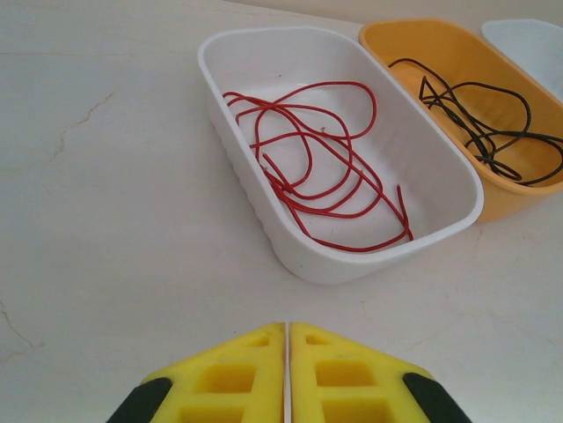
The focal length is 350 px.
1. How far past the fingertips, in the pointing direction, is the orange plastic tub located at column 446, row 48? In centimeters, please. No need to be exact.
39 centimeters
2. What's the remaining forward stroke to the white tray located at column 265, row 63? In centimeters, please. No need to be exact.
31 centimeters
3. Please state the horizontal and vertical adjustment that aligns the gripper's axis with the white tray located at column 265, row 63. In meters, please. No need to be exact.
left by 0.02 meters, then up by 0.05 meters
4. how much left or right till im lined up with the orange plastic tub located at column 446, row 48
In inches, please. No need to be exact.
right by 8 inches
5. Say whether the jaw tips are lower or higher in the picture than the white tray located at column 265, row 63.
lower
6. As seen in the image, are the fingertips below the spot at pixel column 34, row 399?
no
